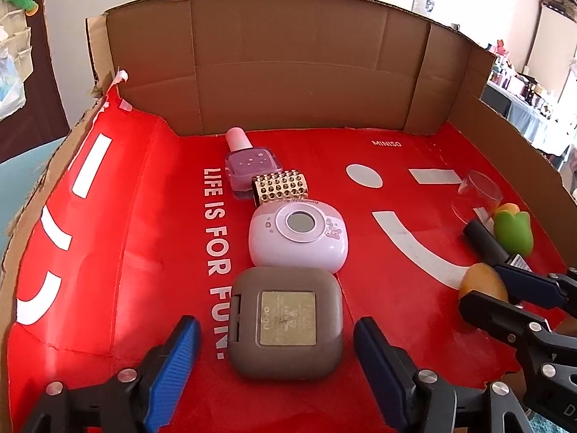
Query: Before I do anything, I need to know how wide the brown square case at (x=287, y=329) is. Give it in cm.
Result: Roughly 4.7 centimeters.
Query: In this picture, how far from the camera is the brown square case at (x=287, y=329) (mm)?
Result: Roughly 106 millimeters.
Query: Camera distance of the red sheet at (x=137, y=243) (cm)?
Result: Roughly 13.5 centimeters.
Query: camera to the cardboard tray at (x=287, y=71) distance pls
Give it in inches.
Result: Roughly 7.7 inches.
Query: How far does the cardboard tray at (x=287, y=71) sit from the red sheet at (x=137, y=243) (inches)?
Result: Roughly 7.2 inches.
